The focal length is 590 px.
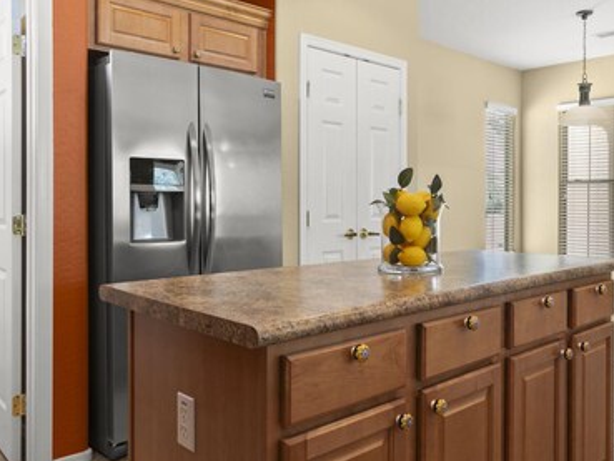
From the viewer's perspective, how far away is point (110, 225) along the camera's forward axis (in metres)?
2.75

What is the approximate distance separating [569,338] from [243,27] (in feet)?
8.02

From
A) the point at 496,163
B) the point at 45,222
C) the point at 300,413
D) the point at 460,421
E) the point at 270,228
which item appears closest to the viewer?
the point at 300,413

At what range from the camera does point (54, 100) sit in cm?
273

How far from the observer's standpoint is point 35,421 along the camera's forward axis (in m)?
2.74

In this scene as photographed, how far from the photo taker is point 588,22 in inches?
197

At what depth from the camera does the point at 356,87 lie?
12.7 ft

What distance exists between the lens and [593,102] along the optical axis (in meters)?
6.21

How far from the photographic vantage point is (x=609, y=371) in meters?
2.14

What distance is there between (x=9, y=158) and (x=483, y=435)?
2.32 m

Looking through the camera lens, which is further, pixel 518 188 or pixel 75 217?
pixel 518 188

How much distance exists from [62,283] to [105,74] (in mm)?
947

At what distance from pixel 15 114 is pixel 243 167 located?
1.02 metres

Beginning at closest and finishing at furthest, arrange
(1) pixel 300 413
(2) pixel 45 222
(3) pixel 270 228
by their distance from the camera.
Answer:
(1) pixel 300 413, (2) pixel 45 222, (3) pixel 270 228

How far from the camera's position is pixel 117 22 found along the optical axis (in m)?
2.98

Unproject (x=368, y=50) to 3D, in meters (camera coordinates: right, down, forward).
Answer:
(0.42, -1.20, 3.90)

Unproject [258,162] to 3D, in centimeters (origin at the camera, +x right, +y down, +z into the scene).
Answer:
(-24, -36, 317)

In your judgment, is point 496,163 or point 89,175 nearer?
point 89,175

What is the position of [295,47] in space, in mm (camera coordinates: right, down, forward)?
(-61, -1094, 3536)

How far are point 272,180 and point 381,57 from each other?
138cm

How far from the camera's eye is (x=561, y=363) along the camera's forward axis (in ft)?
6.23

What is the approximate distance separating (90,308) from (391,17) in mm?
2694

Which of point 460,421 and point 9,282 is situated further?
point 9,282
